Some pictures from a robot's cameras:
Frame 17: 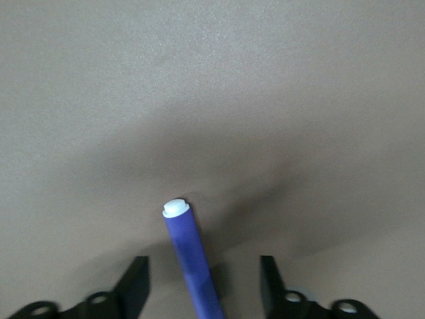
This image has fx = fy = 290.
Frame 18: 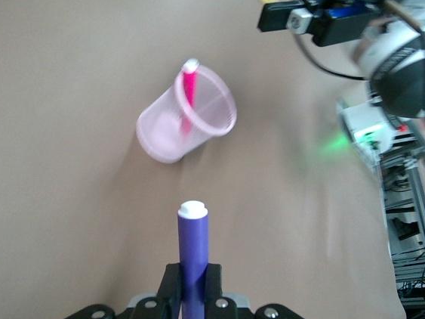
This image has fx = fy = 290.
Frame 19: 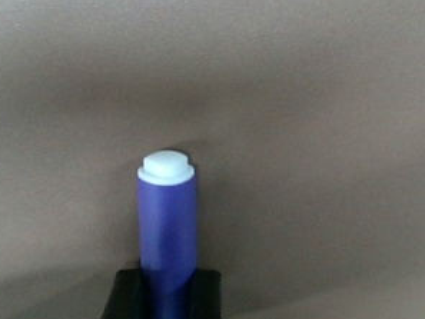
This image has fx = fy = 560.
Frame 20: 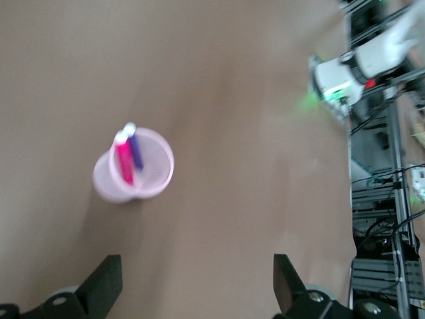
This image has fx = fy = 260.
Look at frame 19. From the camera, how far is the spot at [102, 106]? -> Depth: 14.7 centimeters.
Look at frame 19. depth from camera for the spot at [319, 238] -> Estimated at 16.7 centimeters.
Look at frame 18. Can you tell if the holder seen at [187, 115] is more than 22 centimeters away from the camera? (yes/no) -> Yes
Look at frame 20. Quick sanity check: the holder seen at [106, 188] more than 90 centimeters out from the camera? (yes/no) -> No
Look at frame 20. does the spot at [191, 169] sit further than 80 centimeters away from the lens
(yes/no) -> No
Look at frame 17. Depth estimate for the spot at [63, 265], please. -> About 16.9 centimeters from the camera.
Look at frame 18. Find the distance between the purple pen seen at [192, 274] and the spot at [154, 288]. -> About 19.5 centimeters, straight-line.
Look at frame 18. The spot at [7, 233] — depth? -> I'd say 24.7 centimeters.
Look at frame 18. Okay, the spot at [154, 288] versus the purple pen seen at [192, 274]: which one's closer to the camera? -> The purple pen seen at [192, 274] is closer.
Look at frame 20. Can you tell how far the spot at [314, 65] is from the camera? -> Approximately 99.8 centimeters.
